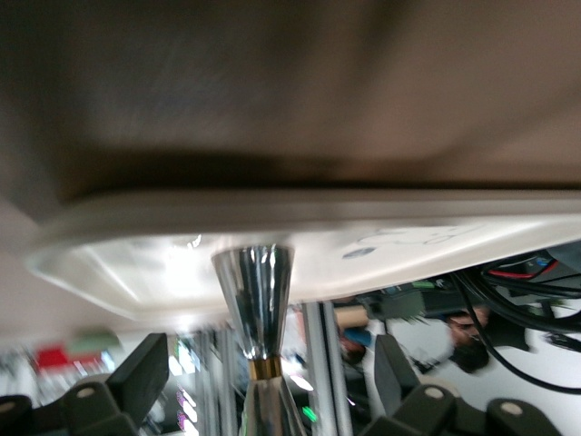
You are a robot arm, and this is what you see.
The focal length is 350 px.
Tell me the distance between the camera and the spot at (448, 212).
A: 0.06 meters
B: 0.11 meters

B: 0.11 meters

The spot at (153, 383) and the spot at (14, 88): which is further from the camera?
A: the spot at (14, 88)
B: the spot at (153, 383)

B: the spot at (153, 383)

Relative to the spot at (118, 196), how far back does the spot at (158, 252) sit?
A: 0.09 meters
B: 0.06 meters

B: 0.06 meters

